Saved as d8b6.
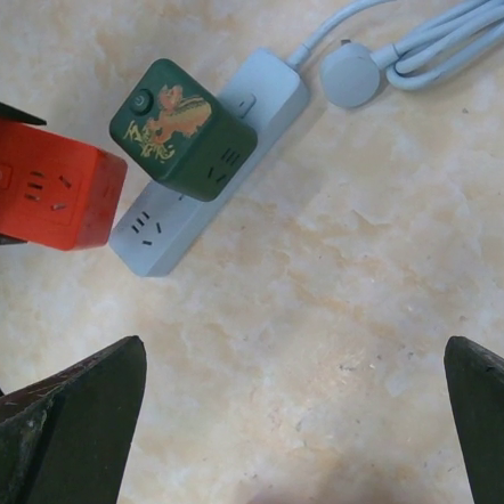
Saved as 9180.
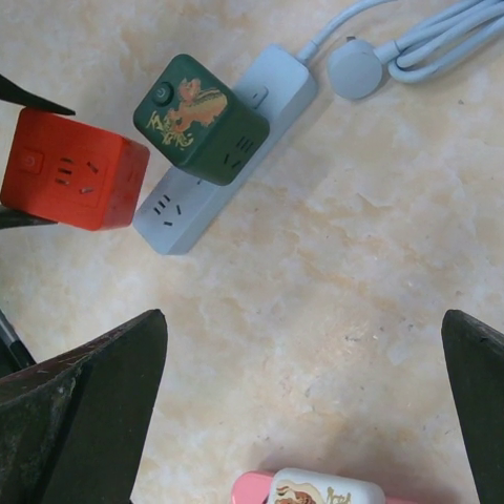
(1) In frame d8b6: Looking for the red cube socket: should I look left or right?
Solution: left
